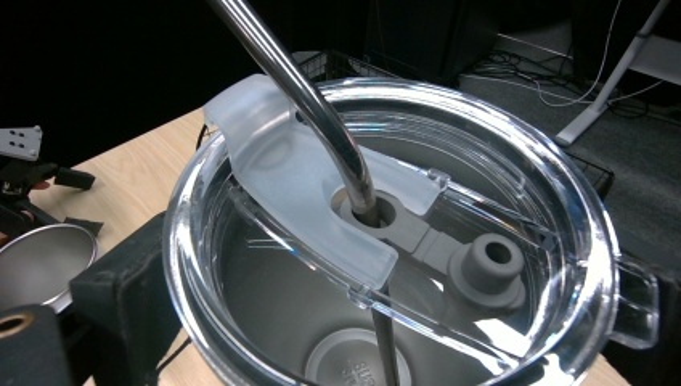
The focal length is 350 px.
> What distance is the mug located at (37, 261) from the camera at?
The camera is 0.31 m from the mug located at (37, 261).
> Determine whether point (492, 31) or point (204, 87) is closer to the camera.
Point (204, 87), I think.
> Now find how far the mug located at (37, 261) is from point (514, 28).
About 2.35 m.
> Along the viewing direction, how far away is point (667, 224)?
It's 1.25 m away.
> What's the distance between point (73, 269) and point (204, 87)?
Looks like 0.80 m.
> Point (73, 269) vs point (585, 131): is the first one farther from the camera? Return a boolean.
False
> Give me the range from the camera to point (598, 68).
1.70 m or so.
